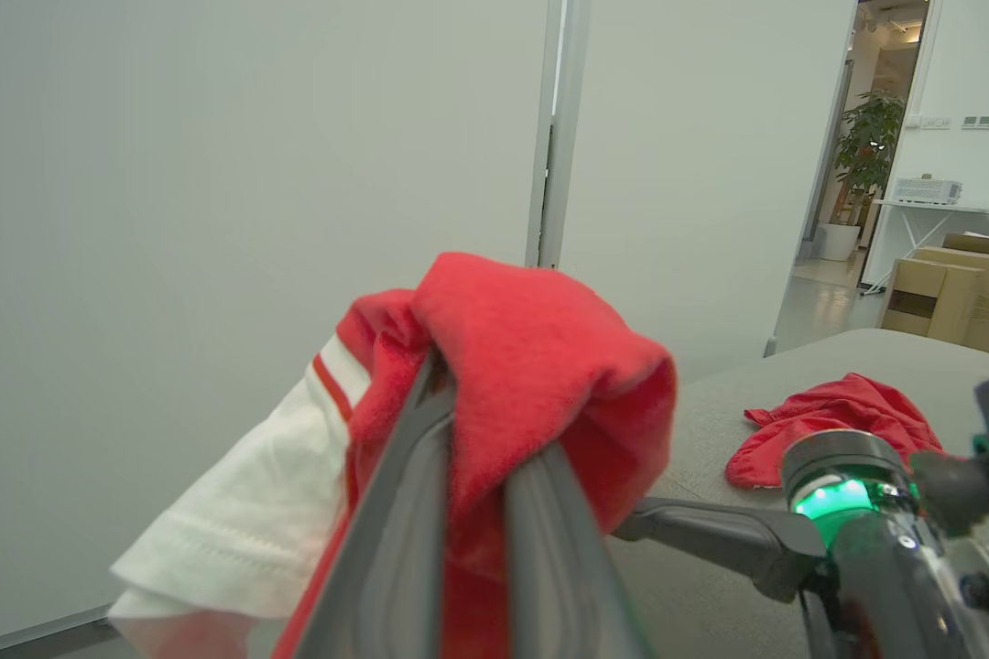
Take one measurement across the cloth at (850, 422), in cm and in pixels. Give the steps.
Physical size ≈ 18.2 cm
Endpoints: (742, 444), (916, 409)
Size in the image = √((916 - 742)² + (444 - 409)²) = 177 px
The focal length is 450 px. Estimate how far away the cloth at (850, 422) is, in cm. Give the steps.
Depth = focal length × physical size / size in the image = 450 × 18.2 / 177 = 46.3 cm
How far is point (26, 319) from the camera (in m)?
0.44
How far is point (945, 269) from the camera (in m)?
1.86
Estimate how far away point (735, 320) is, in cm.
120.0
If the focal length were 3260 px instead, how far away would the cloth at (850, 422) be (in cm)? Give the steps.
Depth = focal length × physical size / size in the image = 3260 × 18.2 / 177 = 335.2 cm
